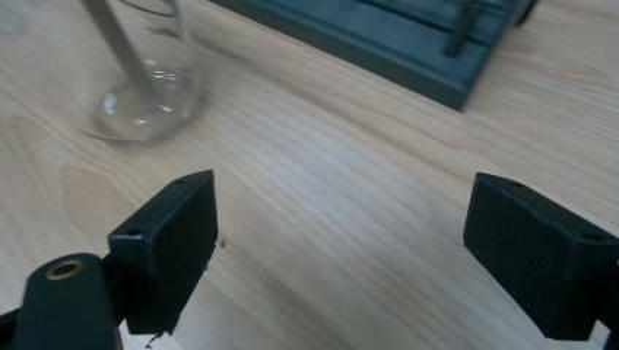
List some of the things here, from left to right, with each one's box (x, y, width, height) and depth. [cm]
- clear glass cup: [77, 0, 126, 141], 18.9 cm
- metal straw: [83, 0, 78, 106], 14.9 cm
- dark green rack: [212, 0, 324, 111], 16.6 cm

